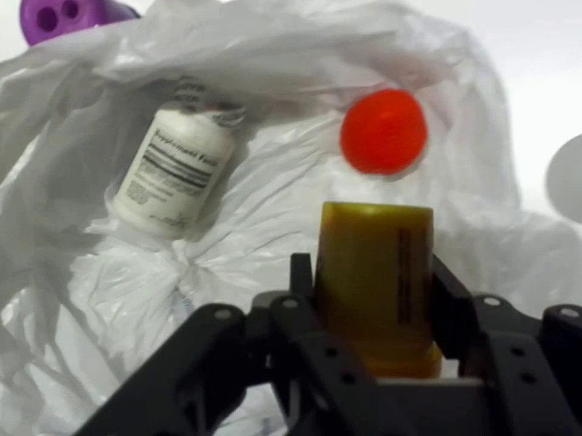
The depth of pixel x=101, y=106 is 24.5cm.
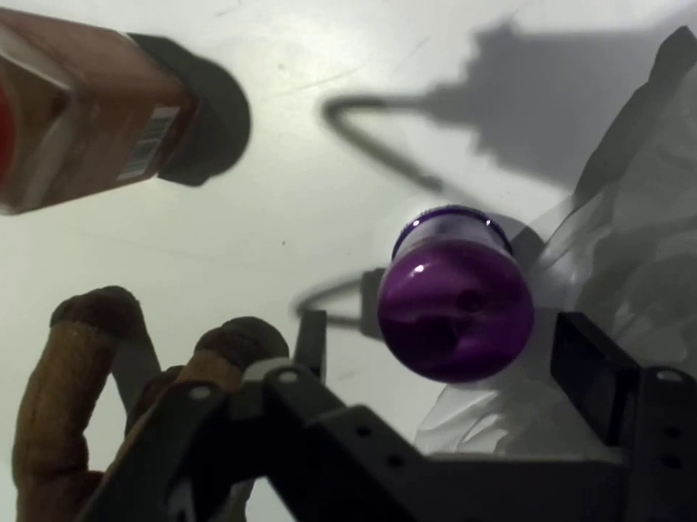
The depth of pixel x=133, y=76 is 16.2cm.
